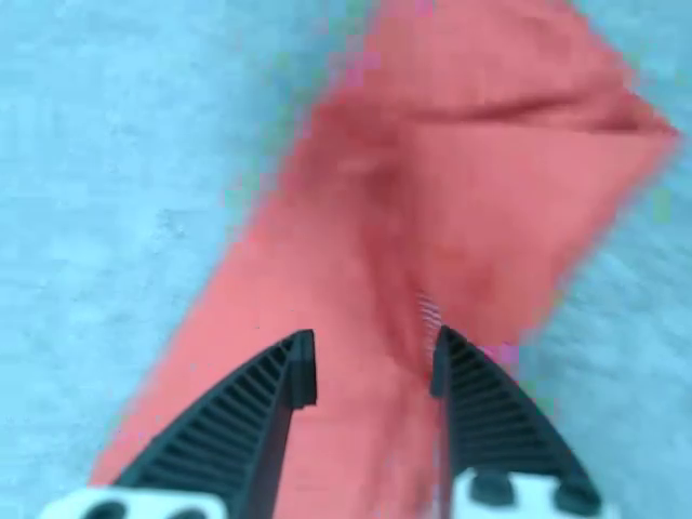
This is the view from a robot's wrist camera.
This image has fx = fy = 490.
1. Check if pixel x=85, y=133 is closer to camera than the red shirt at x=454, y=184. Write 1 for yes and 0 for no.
0
